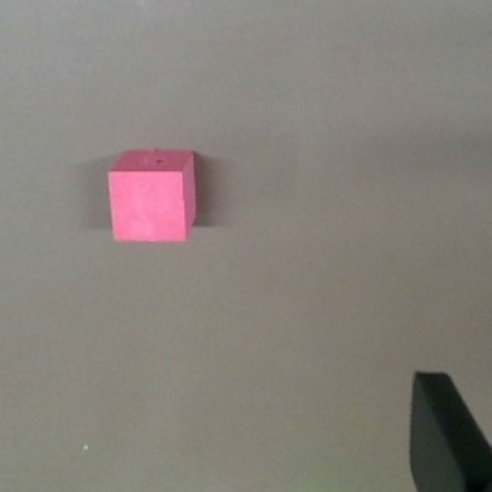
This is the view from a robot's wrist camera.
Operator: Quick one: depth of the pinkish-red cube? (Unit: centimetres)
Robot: 56.5 cm.
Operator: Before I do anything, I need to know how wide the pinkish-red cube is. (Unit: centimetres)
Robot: 6.8 cm.
